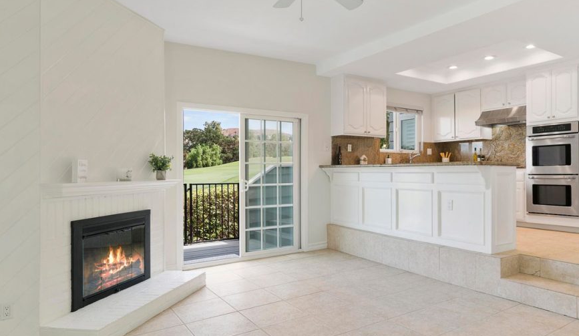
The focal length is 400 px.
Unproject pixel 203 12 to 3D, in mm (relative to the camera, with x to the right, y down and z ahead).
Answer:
(-801, -1469, 3802)

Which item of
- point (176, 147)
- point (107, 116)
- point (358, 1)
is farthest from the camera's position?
point (176, 147)

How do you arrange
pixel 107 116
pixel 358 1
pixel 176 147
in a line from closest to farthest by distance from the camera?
pixel 358 1, pixel 107 116, pixel 176 147

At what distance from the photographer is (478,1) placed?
10.7ft

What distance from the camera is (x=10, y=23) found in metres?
2.85

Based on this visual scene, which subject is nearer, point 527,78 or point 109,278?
point 109,278

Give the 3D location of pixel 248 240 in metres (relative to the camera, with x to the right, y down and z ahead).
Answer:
(-0.51, 0.93, 5.38)

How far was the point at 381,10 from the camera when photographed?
3.62 m

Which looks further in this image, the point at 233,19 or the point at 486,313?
the point at 233,19

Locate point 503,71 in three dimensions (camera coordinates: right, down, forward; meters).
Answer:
(3.09, -1.38, 5.47)

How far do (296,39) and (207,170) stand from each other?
513 centimetres

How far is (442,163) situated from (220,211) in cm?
409

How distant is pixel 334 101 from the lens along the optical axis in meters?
5.83

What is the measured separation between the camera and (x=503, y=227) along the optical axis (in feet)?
12.4

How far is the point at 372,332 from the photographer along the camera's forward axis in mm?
2986

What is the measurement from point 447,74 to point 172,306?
5.04 meters

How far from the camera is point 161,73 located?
4.23 meters

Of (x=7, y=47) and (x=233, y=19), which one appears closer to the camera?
(x=7, y=47)

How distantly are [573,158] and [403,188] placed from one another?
2331 mm

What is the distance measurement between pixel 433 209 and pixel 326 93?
2.44m

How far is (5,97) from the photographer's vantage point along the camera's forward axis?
2.85m

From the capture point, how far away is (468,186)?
3.85 meters

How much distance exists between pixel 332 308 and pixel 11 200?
249 cm
